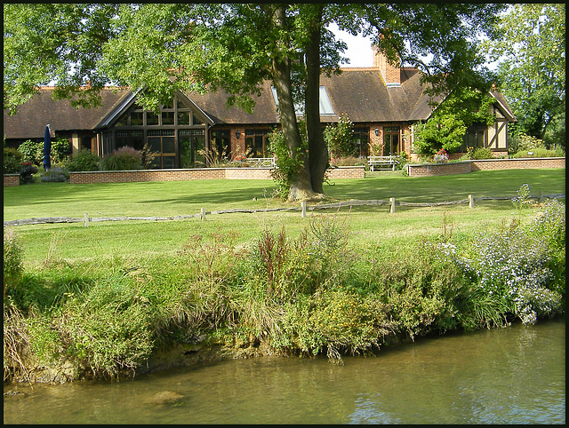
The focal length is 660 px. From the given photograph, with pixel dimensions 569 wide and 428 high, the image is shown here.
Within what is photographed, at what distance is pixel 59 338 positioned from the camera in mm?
8734

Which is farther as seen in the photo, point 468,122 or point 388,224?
point 468,122

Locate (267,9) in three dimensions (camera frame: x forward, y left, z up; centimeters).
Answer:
(1836, 48, 573)

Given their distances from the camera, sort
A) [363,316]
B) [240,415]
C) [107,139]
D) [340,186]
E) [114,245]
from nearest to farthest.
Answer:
[240,415] < [363,316] < [114,245] < [340,186] < [107,139]

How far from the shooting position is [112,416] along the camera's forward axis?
7.95 meters

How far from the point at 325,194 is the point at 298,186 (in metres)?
2.51

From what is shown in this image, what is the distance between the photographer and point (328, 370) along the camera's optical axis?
9.28 meters

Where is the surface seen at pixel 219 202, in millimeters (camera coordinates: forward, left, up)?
(21062, 2097, 357)

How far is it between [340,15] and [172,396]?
11846 mm

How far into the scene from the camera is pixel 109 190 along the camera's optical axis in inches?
1041

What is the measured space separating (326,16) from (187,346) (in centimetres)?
1155

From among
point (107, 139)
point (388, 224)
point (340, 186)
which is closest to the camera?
point (388, 224)

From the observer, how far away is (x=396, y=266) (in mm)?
10766

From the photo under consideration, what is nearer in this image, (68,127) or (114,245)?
(114,245)

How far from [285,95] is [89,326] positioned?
1235 cm

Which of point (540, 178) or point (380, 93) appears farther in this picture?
point (380, 93)

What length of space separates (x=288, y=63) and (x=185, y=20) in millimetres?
3481

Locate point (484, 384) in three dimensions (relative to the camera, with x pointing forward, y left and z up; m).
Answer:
(8.67, -2.64, -2.26)

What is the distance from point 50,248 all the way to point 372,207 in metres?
10.3

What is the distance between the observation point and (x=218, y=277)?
33.3 ft

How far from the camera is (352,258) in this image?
418 inches

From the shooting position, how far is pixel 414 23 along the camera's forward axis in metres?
18.4

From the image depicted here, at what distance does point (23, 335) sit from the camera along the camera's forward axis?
887 centimetres
